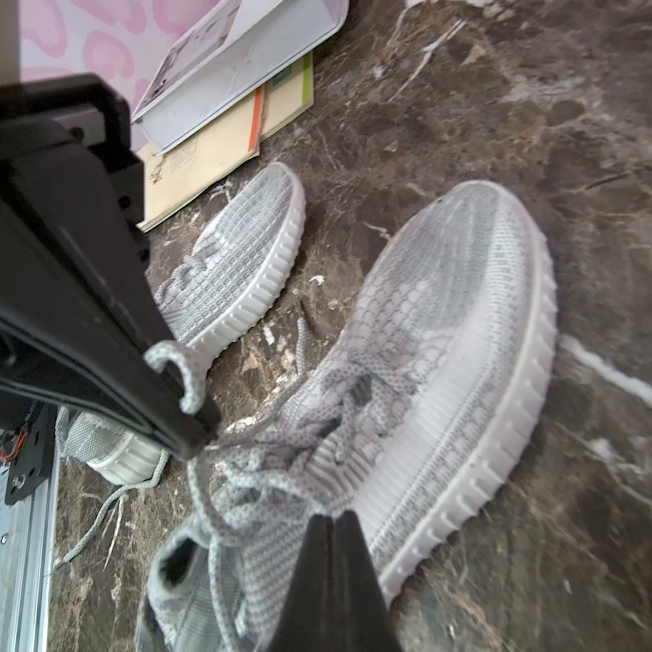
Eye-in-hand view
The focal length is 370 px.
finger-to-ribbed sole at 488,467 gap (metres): 0.069
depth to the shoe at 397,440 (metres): 0.140
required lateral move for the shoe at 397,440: right
